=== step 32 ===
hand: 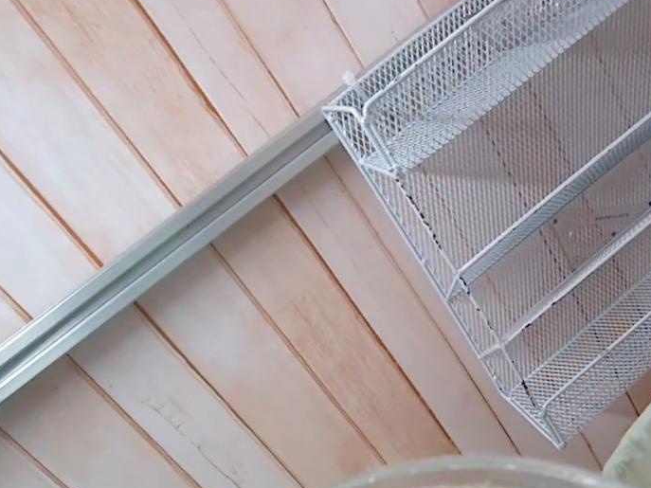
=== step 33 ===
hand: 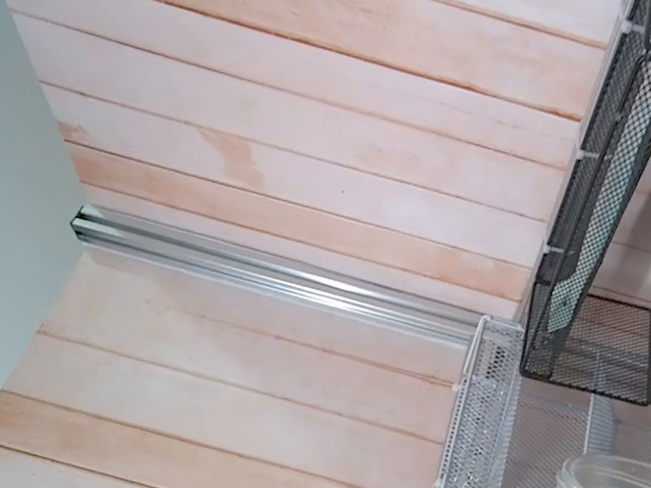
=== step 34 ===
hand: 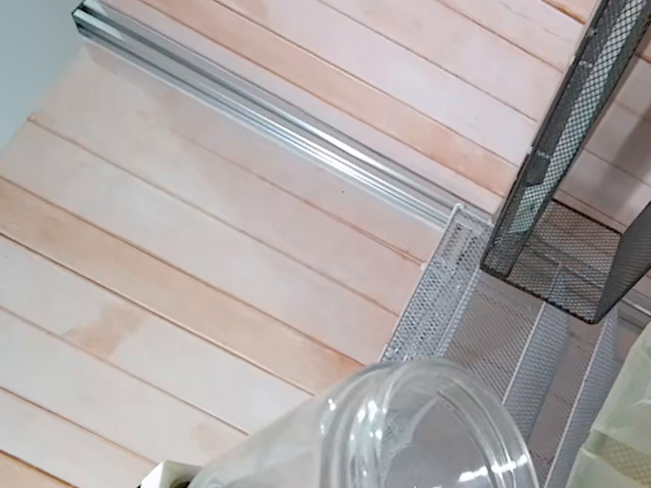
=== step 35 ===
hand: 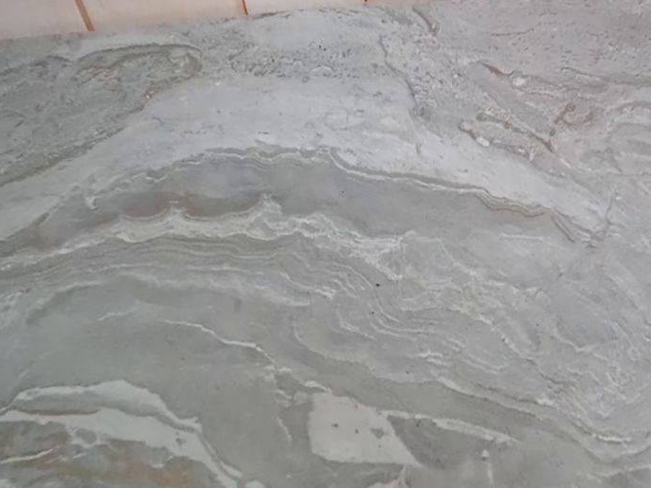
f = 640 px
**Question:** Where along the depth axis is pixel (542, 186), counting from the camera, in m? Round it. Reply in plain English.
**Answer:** Judging by eye, pixel (542, 186) is 0.24 m from the camera.

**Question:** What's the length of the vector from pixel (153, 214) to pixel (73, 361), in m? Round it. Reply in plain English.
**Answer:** The segment joining pixel (153, 214) and pixel (73, 361) has a length of 0.06 m.

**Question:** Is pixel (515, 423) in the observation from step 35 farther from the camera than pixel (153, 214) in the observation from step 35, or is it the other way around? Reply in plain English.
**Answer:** Of pixel (515, 423) in the observation from step 35 and pixel (153, 214) in the observation from step 35, the more remote from the camera is pixel (153, 214) in the observation from step 35.

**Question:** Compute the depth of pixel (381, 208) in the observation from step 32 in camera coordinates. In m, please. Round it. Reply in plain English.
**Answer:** Pixel (381, 208) in the observation from step 32 lies at roughly 0.58 m from the camera.

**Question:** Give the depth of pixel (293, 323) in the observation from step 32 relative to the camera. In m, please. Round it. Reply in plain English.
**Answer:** Relative to the camera, pixel (293, 323) in the observation from step 32 sits at a depth of 0.58 m.

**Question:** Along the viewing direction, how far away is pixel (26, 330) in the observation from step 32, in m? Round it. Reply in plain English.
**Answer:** Judging by eye, pixel (26, 330) in the observation from step 32 is 0.53 m from the camera.

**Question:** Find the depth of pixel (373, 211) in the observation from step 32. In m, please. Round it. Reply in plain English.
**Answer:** The range from the camera to pixel (373, 211) in the observation from step 32 is 0.58 m.

